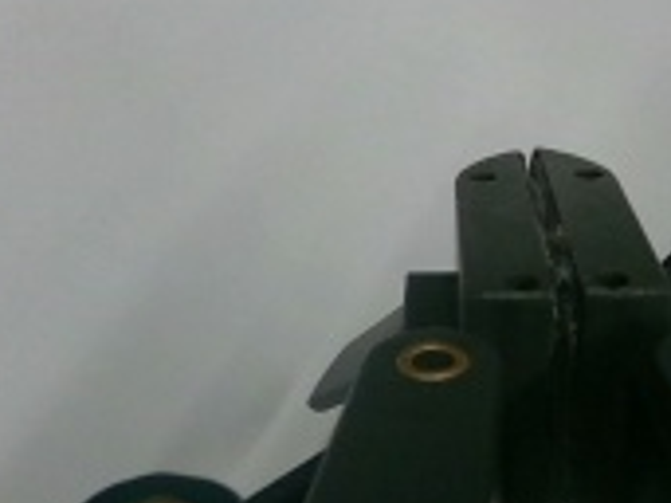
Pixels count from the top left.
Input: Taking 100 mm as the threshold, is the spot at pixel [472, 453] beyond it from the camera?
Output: no
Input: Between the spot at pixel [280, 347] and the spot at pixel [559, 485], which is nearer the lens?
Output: the spot at pixel [559, 485]
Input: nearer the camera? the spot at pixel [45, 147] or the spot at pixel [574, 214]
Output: the spot at pixel [574, 214]
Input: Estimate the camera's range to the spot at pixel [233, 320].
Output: 197 mm
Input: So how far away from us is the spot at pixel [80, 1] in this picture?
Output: 221 mm
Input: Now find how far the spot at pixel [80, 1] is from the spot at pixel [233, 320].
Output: 90 mm
